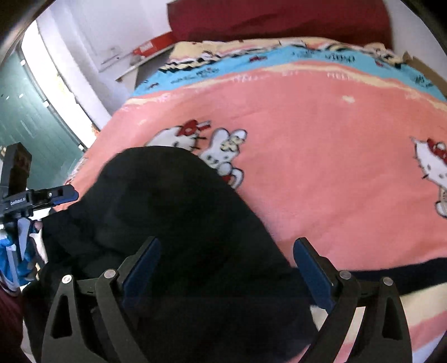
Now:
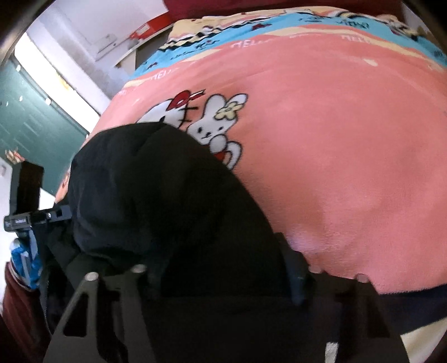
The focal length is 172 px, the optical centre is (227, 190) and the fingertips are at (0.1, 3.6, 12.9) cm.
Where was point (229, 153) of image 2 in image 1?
[233, 177]
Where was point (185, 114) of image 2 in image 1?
[195, 143]
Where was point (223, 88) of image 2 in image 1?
[226, 122]
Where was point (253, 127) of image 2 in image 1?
[252, 159]
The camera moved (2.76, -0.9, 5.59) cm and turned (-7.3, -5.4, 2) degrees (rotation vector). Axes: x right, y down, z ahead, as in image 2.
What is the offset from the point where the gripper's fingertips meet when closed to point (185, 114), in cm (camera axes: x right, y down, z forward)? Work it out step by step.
Same point in image 1: (195, 143)
Lens distortion: too large to triangulate
Depth by eye ~ 22.7 cm
Right of the camera ~ -6.1 cm
Down from the camera ~ -10.9 cm
Offset = (right, down, depth) - fingertips = (-6.1, -10.9, 22.7) - (0.1, 3.6, 12.9) = (-6.2, -14.5, 9.8) cm
If I closed now, would that point be between the fingertips? no
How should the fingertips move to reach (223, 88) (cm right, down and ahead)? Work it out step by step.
Same point in image 1: (226, 122)
Lens distortion: large, but it mostly cancels out here
With the camera's turn undone = (226, 122) rotated by (7.3, 5.4, -2) degrees = (240, 95)
Parallax in x = 240 - 223 = 17 px
Pixels from centre = 240 - 227 = 13 px
Depth = (focal length * move right - pixels from centre * move ahead) / parallax = (172 * 2.76 - 13 * 5.59) / 17 = (474.72 - 72.67) / 17 = 402.05 / 17 = 23.7 cm
Right of the camera ~ -0.7 cm
Down from the camera ~ -16.1 cm
Offset = (right, down, depth) - fingertips = (-0.7, -16.1, 23.7) - (0.1, 3.6, 12.9) = (-0.8, -19.7, 10.8) cm
If I closed now, would that point be between the fingertips? no
